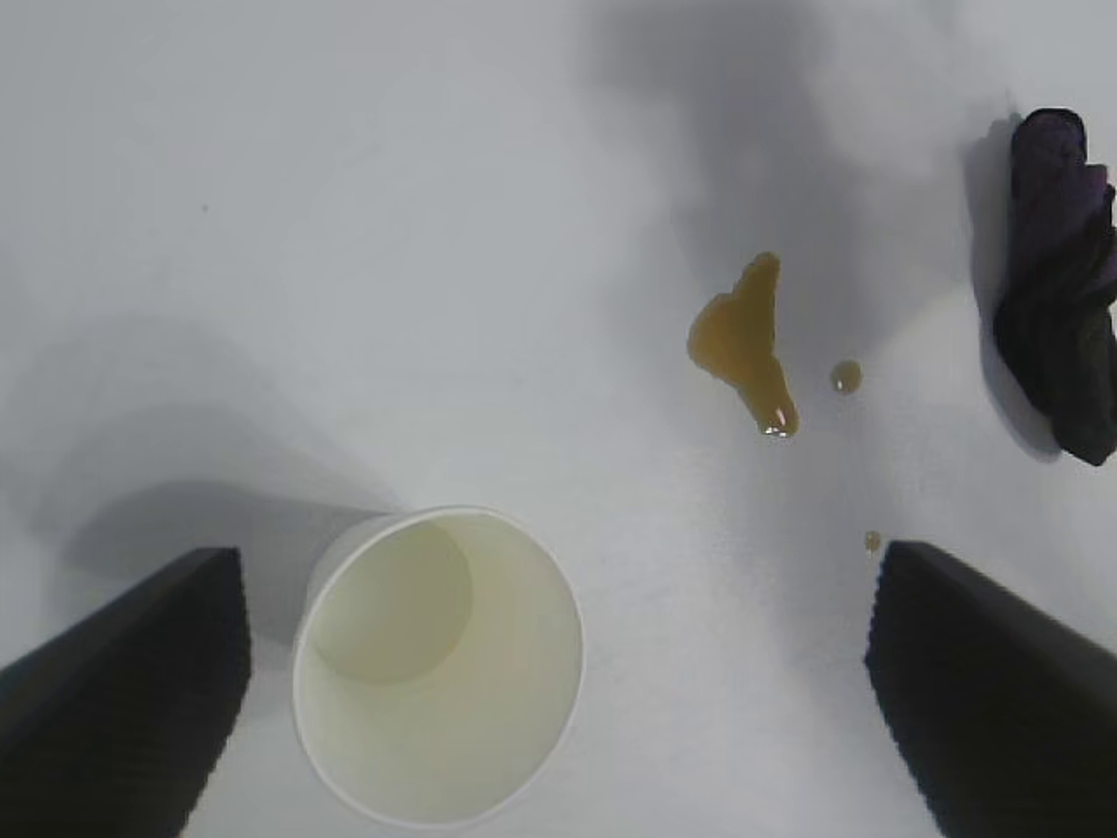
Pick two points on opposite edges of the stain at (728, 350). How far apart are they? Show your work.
Actual size ≈ 3.4 cm
Endpoints: (690, 355), (773, 345)
Size in pixels = sqrt((773 - 690)^2 + (355 - 345)^2) = 84 px
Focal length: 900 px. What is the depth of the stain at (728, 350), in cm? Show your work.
Distance from the camera = focal length * actual size / size in pixels = 900 * 3.4 / 84 = 36.4 cm
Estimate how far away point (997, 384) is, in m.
0.379
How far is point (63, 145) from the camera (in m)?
0.269
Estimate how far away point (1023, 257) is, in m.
0.354
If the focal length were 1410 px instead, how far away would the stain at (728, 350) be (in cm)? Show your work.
Distance from the camera = focal length * actual size / size in pixels = 1410 * 3.4 / 84 = 57.1 cm
